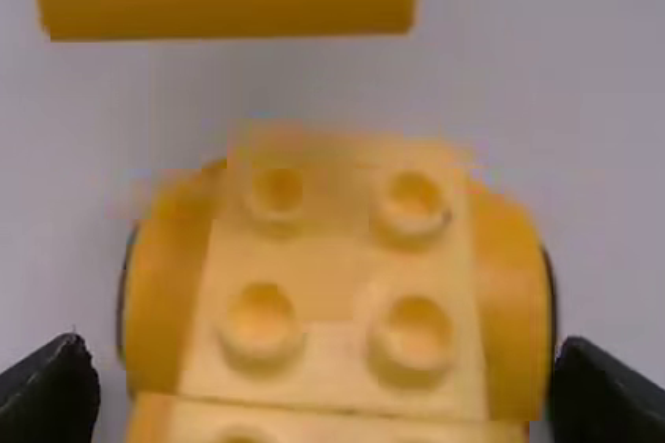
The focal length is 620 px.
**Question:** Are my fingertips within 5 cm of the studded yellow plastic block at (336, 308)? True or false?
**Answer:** True

